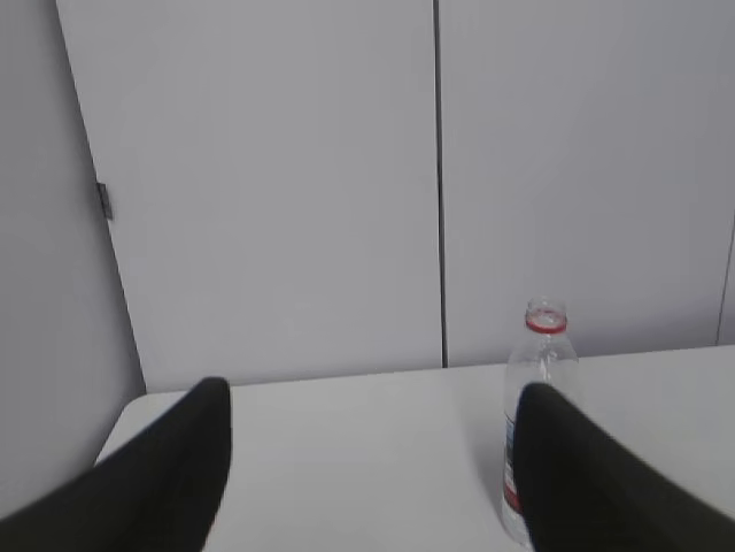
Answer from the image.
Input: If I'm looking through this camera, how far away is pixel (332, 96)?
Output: The camera is 64.8 cm from pixel (332, 96).
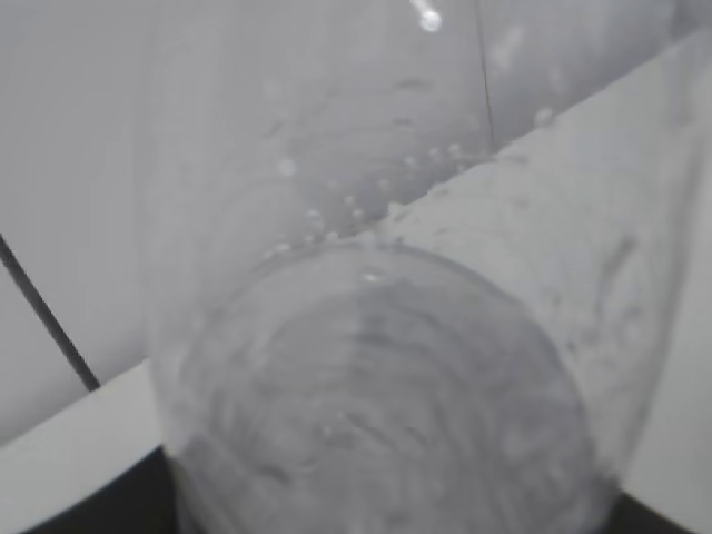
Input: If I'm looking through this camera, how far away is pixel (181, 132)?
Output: The camera is 32.2 cm from pixel (181, 132).
